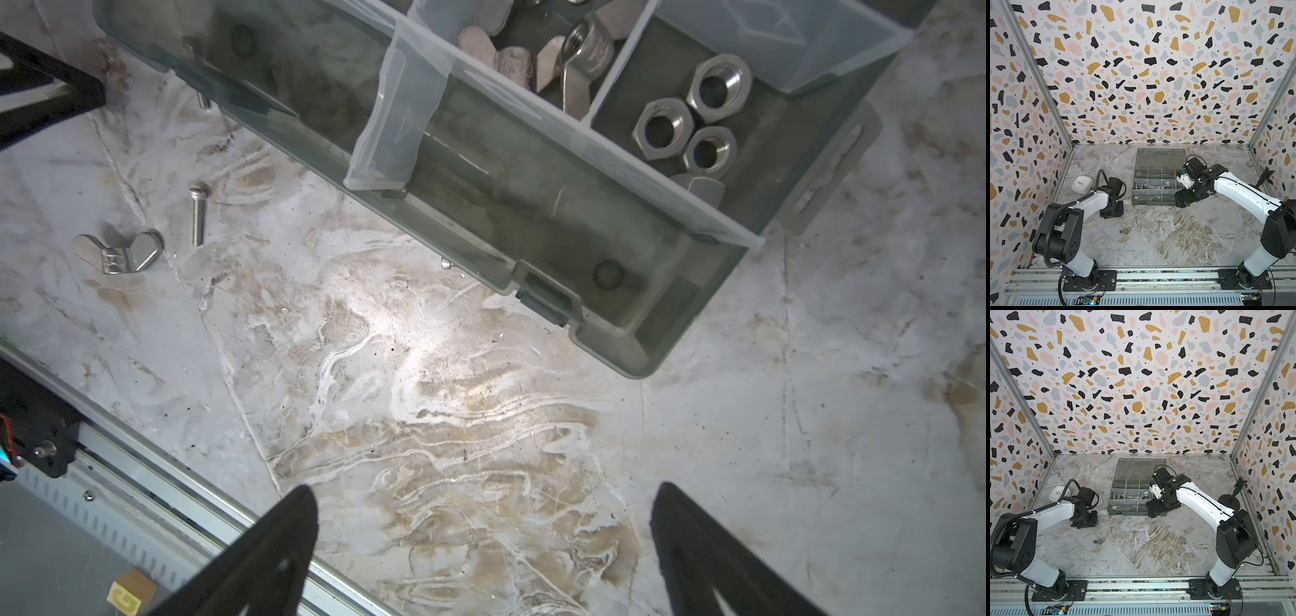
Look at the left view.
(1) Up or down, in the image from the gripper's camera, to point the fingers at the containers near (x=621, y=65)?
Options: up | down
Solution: up
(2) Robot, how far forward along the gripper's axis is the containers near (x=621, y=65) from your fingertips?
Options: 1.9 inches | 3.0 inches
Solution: 3.0 inches
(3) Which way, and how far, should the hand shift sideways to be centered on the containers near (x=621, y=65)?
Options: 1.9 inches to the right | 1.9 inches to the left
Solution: 1.9 inches to the right
